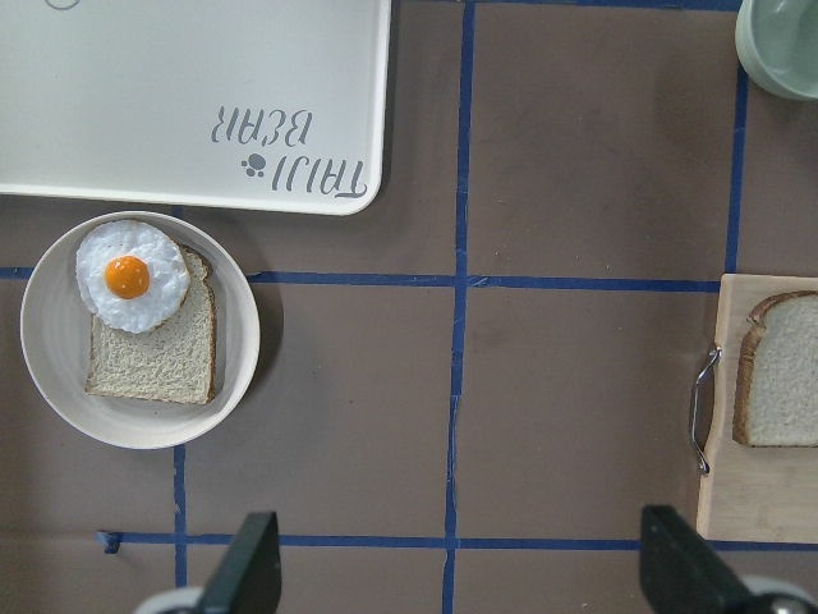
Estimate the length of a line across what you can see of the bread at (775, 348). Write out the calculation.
Physical size ≈ 13.0 cm
Opposite edges: (775, 296), (775, 445)
Size in the image = 445 − 296 = 149 px
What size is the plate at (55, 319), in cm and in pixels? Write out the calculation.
Physical size ≈ 19.6 cm
Opposite edges: (21, 330), (258, 330)
Size in the image = 258 − 21 = 237 px
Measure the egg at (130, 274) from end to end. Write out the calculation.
Physical size ≈ 9.4 cm
Opposite edges: (89, 233), (171, 315)
Size in the image = √((171 − 89)² + (315 − 233)²) = 116 px
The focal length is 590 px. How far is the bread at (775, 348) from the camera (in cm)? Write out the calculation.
Depth = focal length × physical size ÷ size in the image = 590 × 13.0 ÷ 149 = 51.5 cm
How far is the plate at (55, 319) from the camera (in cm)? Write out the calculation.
Depth = focal length × physical size ÷ size in the image = 590 × 19.6 ÷ 237 = 48.8 cm
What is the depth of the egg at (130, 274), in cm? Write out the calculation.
Depth = focal length × physical size ÷ size in the image = 590 × 9.4 ÷ 116 = 47.8 cm
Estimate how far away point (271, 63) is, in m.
0.494
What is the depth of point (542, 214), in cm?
51.2
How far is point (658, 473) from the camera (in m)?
0.537
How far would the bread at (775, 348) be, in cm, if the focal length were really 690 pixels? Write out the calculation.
Depth = focal length × physical size ÷ size in the image = 690 × 13.0 ÷ 149 = 60.2 cm
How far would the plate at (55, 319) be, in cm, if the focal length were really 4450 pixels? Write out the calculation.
Depth = focal length × physical size ÷ size in the image = 4450 × 19.6 ÷ 237 = 368.0 cm
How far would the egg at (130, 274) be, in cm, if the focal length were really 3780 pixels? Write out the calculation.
Depth = focal length × physical size ÷ size in the image = 3780 × 9.4 ÷ 116 = 306.3 cm
